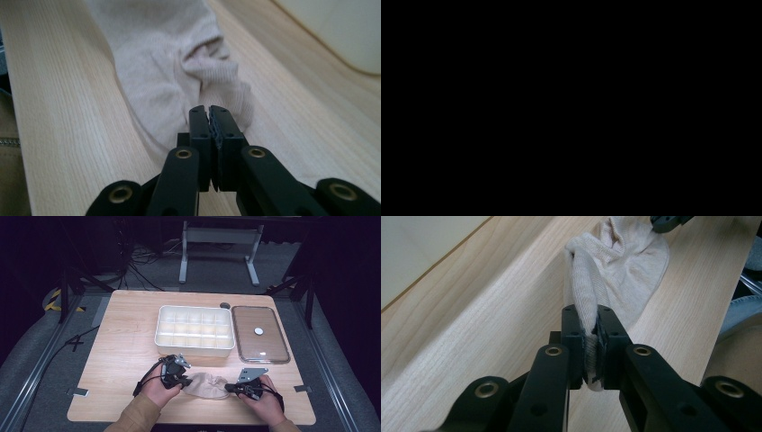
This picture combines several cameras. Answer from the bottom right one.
what is distance of the table located at 471,328 to the camera
A rough figure will do.
About 6 inches from the camera.

Could you estimate how far the beige sock located at 614,265 is from the camera? A rough figure will do.
Somewhere near 7 inches.

What is the distance between the beige sock located at 614,265 and pixel 381,351, measured point to point? A rough figure will do.
About 8 inches, straight-line.

How far does pixel 642,232 lie from the point of view of this shot? A rough figure will do.
About 7 inches from the camera.

Of pixel 381,351 and pixel 585,243, which sits deeper in the scene?
It's pixel 585,243.

Work out how far the table located at 471,328 is from pixel 642,232. A rough figure will do.
Straight line: 7 inches.

how far away is pixel 415,290 from pixel 396,407
A rough figure will do.
~3 inches

How far away does pixel 415,290 sit from the point where this was shot? A rough figure will do.
6 inches.

